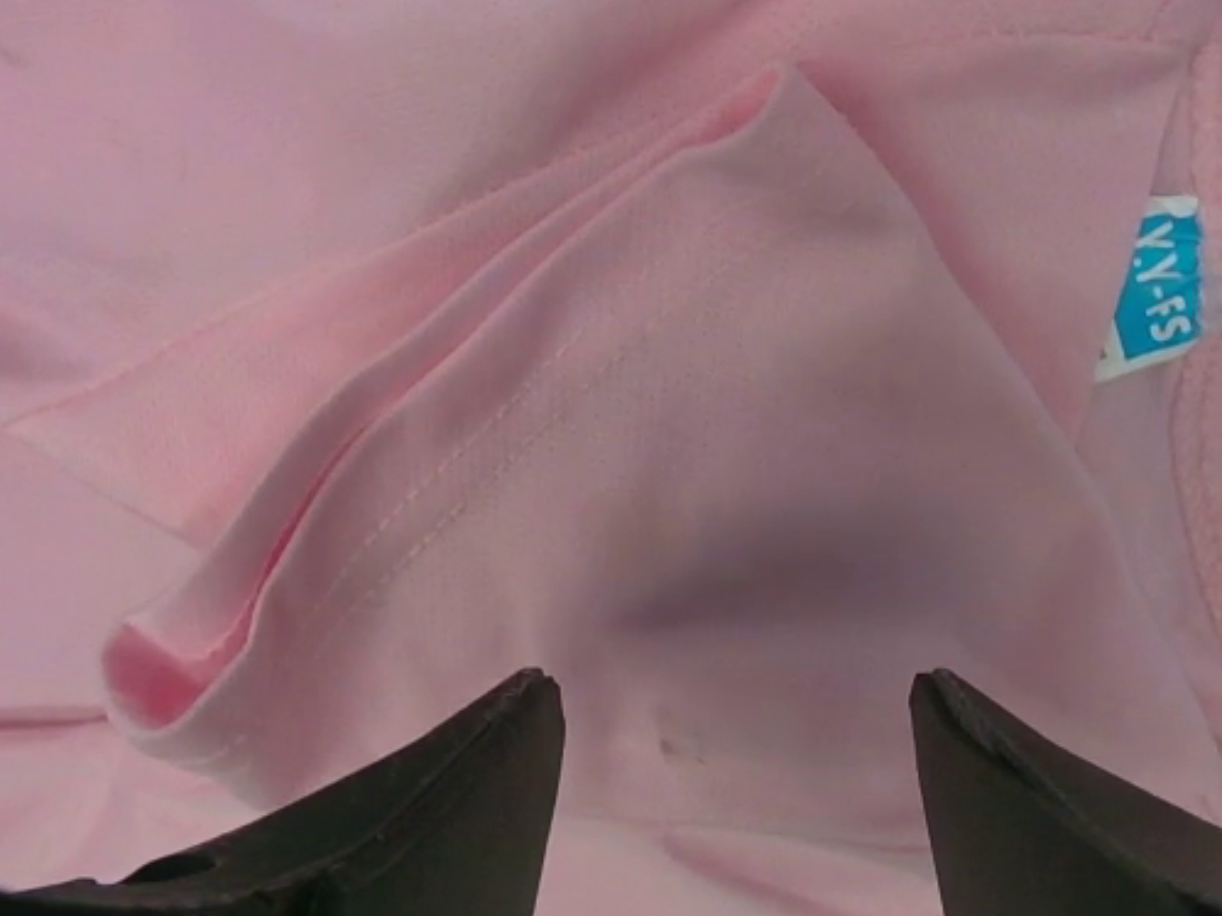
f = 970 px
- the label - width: 0.012 m
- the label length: 0.025 m
